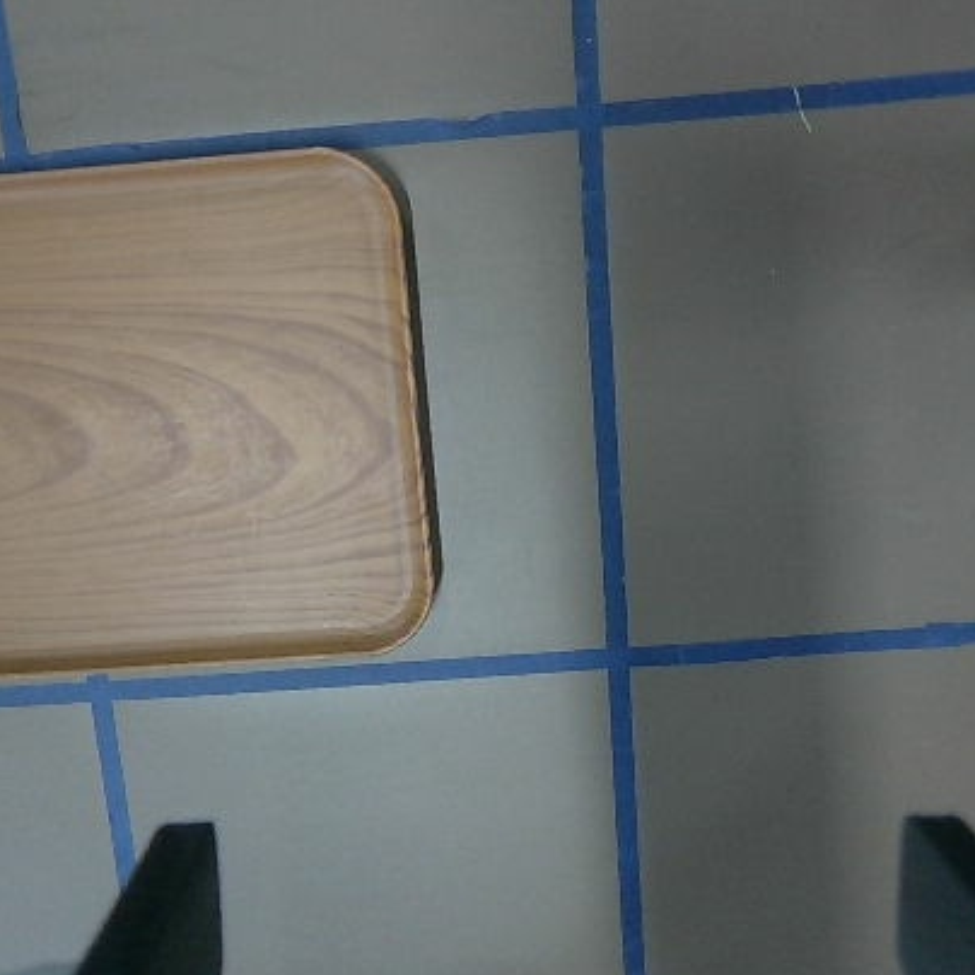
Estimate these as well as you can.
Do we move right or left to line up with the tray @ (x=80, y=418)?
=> left
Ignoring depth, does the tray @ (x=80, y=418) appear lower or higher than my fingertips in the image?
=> higher
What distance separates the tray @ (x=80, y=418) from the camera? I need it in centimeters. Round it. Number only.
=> 49
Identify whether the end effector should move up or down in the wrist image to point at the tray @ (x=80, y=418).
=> up
